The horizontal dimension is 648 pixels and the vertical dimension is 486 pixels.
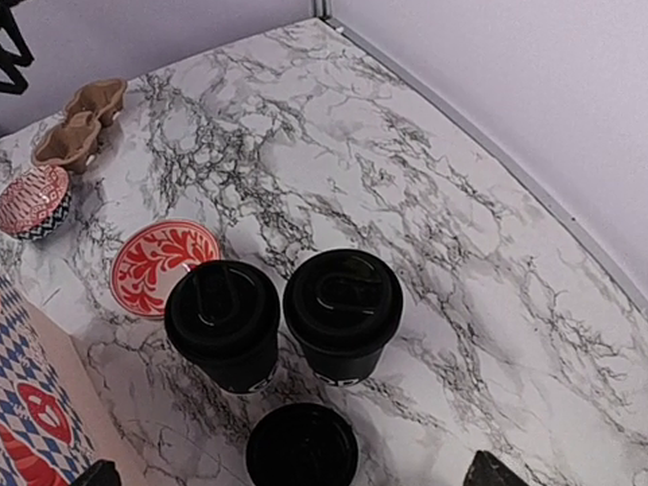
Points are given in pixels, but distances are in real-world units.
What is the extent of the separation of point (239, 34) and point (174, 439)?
771 mm

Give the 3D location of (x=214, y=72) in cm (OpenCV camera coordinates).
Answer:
(-18.5, -29.6, 75.0)

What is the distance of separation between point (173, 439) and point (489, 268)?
36.7 cm

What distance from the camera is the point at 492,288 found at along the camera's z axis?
1.544 feet

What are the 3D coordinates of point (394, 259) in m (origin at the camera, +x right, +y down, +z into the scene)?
(0.076, 0.017, 0.499)

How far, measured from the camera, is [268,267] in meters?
0.50

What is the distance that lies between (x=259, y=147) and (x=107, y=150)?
0.24 m

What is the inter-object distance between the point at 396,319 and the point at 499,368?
0.16 metres

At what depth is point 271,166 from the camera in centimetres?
59.3

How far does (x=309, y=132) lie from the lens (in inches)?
24.92

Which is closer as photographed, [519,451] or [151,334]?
[519,451]

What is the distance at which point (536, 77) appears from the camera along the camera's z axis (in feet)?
1.66

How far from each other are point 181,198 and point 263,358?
0.30 m

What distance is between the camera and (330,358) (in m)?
0.32

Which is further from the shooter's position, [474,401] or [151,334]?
[151,334]

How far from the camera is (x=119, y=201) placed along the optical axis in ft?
1.86

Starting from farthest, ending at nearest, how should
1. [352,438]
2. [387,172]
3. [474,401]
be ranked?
1. [387,172]
2. [474,401]
3. [352,438]

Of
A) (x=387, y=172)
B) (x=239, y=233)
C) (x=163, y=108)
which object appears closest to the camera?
(x=239, y=233)

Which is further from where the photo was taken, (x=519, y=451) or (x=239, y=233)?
(x=239, y=233)

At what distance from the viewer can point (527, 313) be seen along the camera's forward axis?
1.480ft

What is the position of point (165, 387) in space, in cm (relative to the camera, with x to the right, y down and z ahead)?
(-15.1, 13.9, 41.3)

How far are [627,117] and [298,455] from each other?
46.2 cm

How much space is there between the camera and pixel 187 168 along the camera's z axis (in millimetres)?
597
